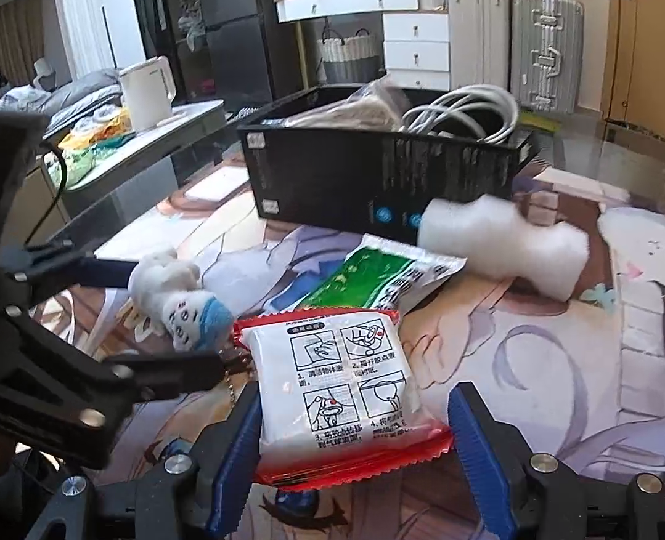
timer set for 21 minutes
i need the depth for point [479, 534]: Approx. 10.1 cm
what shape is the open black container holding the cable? rectangular box
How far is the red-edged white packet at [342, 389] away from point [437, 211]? Approx. 12.5 cm
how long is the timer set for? 21 minutes
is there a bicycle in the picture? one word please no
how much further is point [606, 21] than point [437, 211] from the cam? Approx. 114.9 cm
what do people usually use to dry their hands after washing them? a towel
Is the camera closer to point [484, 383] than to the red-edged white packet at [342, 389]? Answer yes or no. No
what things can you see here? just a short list packets, black box, white cable, small plush toy, suitcase, white pitcher
